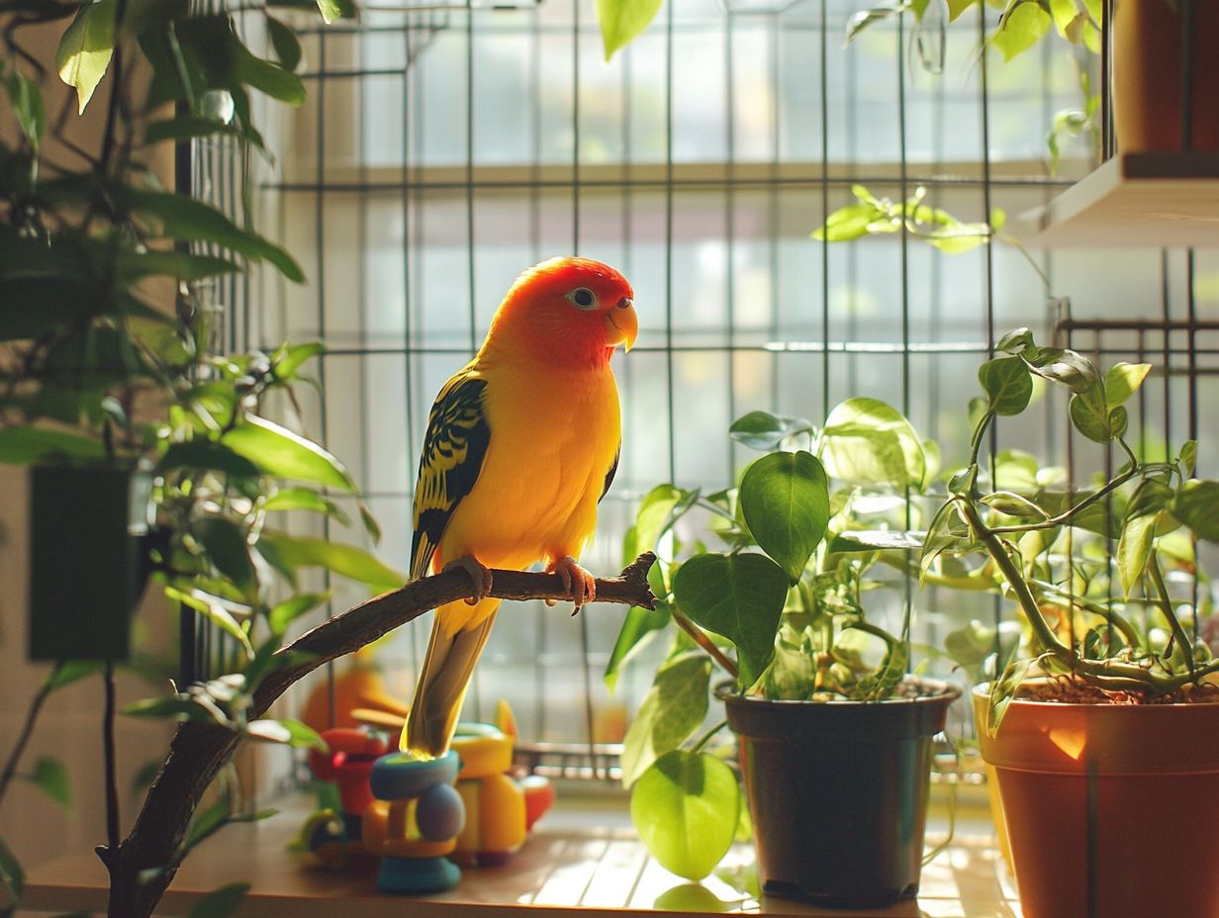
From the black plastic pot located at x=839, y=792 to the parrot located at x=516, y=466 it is 22.1 cm.
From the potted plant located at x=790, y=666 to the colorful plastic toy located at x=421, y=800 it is 20.3 cm.
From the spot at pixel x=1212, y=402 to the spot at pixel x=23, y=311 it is 75.1 cm.
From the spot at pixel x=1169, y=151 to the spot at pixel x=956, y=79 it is 37.1 cm.
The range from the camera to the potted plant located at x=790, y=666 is 85.7 cm.
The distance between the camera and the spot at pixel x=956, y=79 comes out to 108.5 cm.
